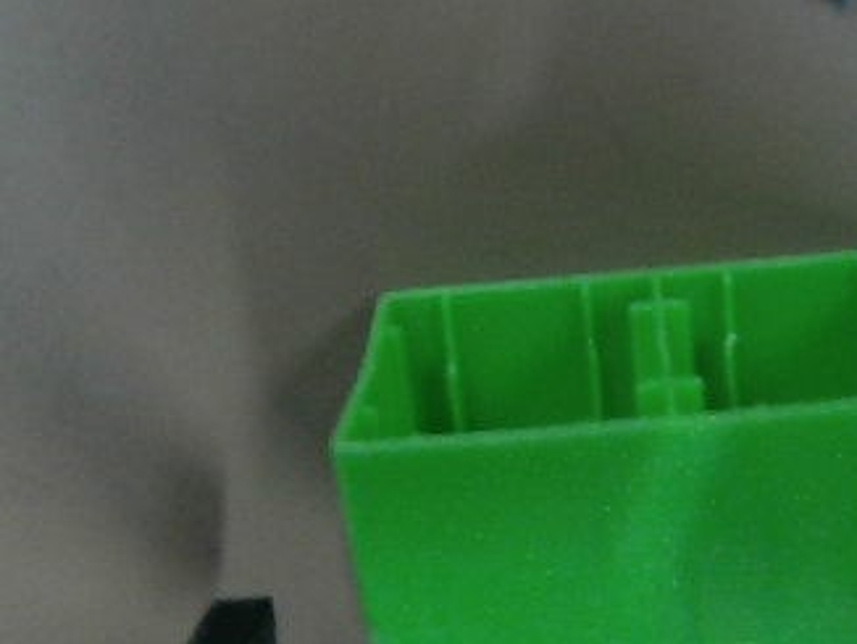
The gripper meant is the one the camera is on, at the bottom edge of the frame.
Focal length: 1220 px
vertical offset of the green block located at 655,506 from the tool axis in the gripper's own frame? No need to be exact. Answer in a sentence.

The end-effector-frame vertical offset from the gripper line to the green block located at 655,506 comes out to 3 cm up.

